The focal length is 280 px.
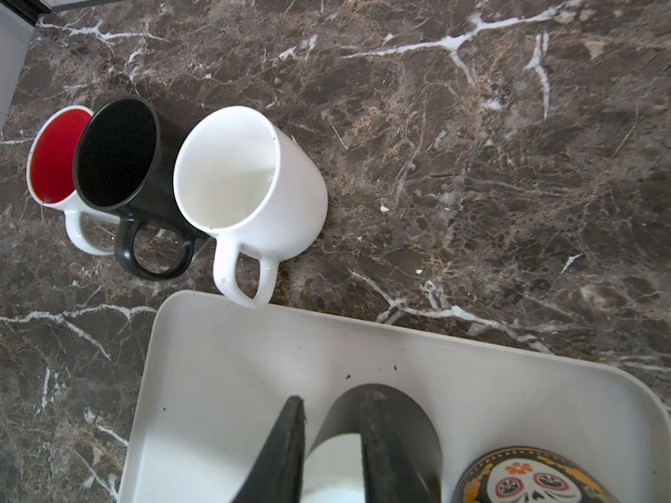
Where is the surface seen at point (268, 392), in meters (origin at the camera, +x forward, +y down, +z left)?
(0.238, 0.112, 0.057)

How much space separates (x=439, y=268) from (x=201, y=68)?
1.083 ft

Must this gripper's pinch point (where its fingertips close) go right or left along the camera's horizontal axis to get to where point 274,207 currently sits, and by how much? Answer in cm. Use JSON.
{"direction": "left", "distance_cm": 3.7}

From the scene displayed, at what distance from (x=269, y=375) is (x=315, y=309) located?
6.5 cm

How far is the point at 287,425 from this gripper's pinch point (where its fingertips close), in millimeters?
22

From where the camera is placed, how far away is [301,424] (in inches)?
3.23

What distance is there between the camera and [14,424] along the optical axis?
0.31 m

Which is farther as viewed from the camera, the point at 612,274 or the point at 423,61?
the point at 423,61

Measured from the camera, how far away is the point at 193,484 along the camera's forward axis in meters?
0.24

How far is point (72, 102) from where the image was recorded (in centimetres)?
37.3

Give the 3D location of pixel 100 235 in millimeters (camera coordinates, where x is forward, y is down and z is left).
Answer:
(321, -17, 271)

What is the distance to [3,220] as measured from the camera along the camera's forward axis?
0.37 meters

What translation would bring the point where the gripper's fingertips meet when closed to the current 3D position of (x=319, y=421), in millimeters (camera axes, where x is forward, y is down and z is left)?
(129, 76, 11)

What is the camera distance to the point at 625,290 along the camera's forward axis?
18.9 cm

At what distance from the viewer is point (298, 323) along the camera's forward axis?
0.24 m

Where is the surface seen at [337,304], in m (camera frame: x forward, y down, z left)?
(0.237, 0.042, -0.002)

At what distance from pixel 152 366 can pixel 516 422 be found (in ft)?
0.99

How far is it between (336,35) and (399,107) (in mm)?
104

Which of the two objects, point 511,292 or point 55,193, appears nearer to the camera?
point 511,292

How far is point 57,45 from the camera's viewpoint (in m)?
0.40

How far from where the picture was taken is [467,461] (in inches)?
7.64

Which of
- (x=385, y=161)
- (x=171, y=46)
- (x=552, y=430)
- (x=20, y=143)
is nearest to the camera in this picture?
(x=552, y=430)

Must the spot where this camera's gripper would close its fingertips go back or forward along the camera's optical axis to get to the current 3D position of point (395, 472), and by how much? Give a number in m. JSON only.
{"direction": "back", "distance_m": 0.032}

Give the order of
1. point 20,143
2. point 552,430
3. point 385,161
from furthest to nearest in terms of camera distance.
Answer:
point 20,143, point 385,161, point 552,430

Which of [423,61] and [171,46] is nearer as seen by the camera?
[423,61]

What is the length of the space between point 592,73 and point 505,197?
0.11 meters

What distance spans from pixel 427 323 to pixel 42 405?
1.354 feet
